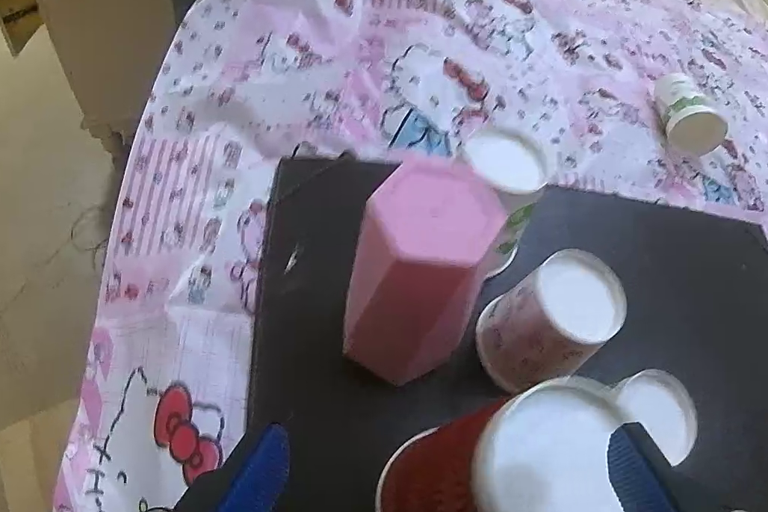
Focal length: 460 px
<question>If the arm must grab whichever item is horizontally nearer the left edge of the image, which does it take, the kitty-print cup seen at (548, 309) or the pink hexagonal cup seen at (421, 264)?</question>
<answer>the pink hexagonal cup</answer>
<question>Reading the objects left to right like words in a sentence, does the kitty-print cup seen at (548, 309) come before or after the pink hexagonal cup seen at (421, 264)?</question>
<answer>after</answer>
